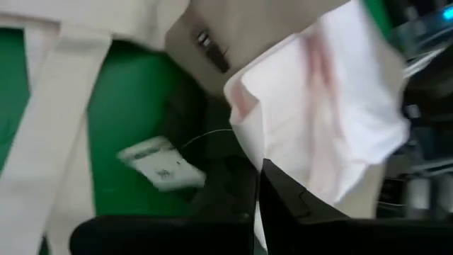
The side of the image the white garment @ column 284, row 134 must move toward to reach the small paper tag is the left.
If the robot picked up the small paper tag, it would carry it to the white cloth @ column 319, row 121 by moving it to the right in the frame.
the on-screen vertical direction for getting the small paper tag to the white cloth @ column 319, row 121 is up
